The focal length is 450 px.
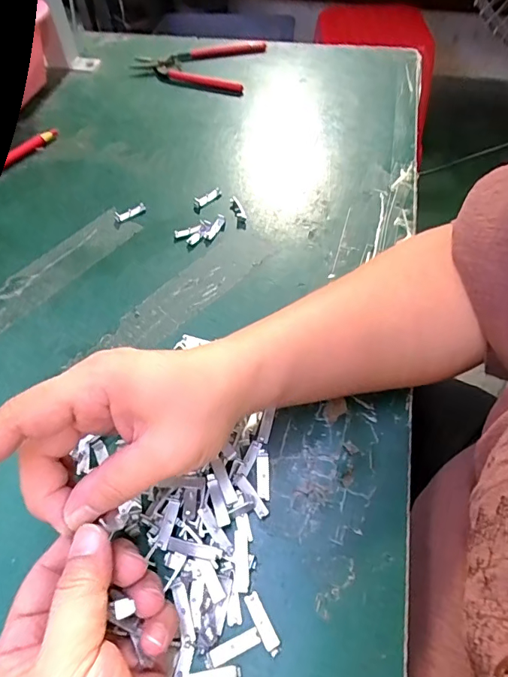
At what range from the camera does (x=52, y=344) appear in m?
0.337

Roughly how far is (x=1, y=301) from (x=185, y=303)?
148mm

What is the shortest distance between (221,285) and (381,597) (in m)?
0.236

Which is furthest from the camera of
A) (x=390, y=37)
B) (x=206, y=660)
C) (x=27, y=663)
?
(x=390, y=37)

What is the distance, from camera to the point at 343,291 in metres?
0.268

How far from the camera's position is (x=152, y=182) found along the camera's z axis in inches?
17.17

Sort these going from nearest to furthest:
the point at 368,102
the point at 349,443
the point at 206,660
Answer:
the point at 206,660, the point at 349,443, the point at 368,102

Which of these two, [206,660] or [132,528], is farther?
[132,528]

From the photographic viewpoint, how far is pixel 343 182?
0.425 metres

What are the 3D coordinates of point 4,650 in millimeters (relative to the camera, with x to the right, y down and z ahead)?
(-101, 126, 181)

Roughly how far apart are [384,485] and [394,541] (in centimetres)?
3.0

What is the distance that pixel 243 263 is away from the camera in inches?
14.67

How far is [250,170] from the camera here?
0.441 m

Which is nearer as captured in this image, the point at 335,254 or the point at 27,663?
the point at 27,663

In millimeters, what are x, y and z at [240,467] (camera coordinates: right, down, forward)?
(-8, 79, 272)

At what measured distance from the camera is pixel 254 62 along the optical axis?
558 millimetres

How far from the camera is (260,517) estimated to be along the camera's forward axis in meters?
0.257

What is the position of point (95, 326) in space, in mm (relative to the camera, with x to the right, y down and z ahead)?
(-122, -9, 344)

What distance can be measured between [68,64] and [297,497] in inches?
22.97

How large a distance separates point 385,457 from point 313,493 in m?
0.050

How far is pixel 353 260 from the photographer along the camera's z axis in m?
0.367

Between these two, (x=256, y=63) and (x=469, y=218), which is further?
(x=256, y=63)

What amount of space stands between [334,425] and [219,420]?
0.341 feet
